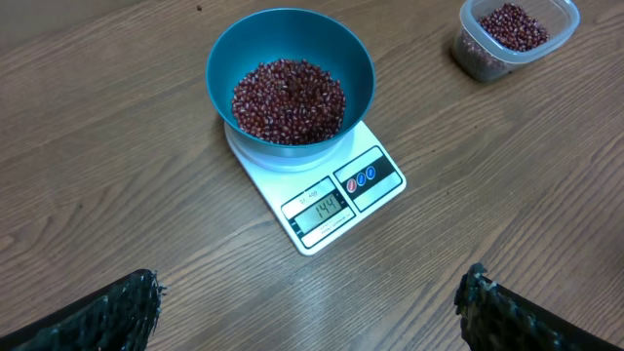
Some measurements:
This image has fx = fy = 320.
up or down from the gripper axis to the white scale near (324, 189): Down
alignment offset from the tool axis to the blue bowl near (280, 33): 0.037 m to the left, then 0.060 m up
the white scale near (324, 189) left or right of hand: Right
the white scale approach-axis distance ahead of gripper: 0.242 m
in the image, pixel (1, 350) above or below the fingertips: Below
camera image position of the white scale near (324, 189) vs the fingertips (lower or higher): Higher
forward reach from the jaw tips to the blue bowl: 0.321 m
